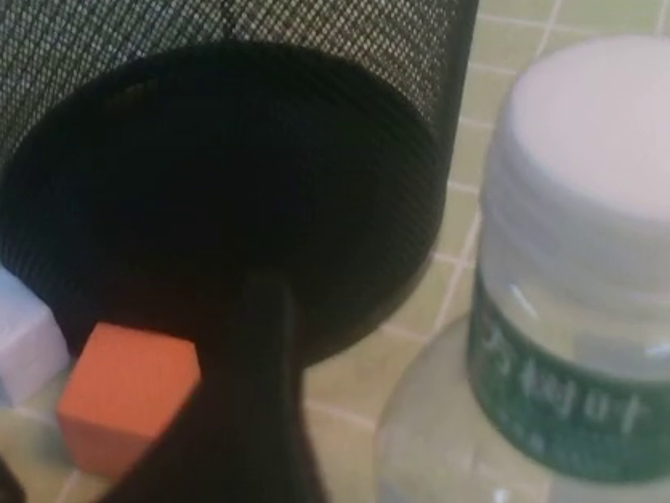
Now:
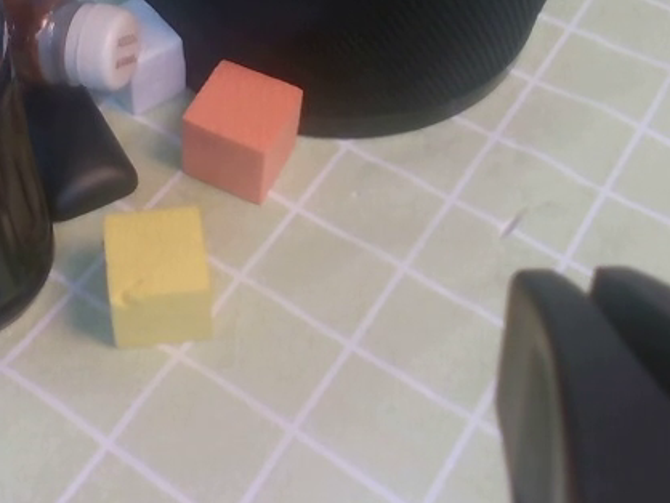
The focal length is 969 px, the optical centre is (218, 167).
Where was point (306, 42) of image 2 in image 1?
[186, 289]
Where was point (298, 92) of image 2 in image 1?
[189, 346]
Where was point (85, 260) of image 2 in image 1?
out of view
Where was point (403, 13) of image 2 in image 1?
[285, 236]
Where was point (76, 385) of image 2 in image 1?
out of view
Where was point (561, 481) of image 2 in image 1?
on the gripper
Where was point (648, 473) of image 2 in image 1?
on the gripper
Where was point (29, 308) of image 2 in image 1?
out of view
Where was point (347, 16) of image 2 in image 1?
[222, 253]
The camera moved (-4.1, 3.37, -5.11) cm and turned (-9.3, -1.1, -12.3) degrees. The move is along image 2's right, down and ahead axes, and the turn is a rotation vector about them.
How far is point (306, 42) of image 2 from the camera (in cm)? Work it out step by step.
Match in image 1: (186, 289)
Lens distortion: small
With the camera's turn undone = (186, 289) rotated by (9.3, 1.1, 12.3) degrees = (196, 125)
Disparity in x = 196 - 306 = -110 px
Pixels from centre = 196 - 218 = -22 px
Depth = (focal length × move right - pixels from centre × move ahead) / disparity = (969 × (-4.1) - (-22) × (-5.11)) / (-110) = (-3972.9 - 112.42) / (-110) = -4085.32 / (-110) = 37.1 cm
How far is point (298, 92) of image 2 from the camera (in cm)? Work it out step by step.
Match in image 1: (189, 346)
Lens distortion: small
With the camera's turn undone = (189, 346) rotated by (9.3, 1.1, 12.3) degrees = (188, 180)
Disparity in x = 188 - 298 = -110 px
Pixels from centre = 188 - 218 = -30 px
Depth = (focal length × move right - pixels from centre × move ahead) / disparity = (969 × (-4.1) - (-30) × (-5.11)) / (-110) = (-3972.9 - 153.3) / (-110) = -4126.2 / (-110) = 37.5 cm
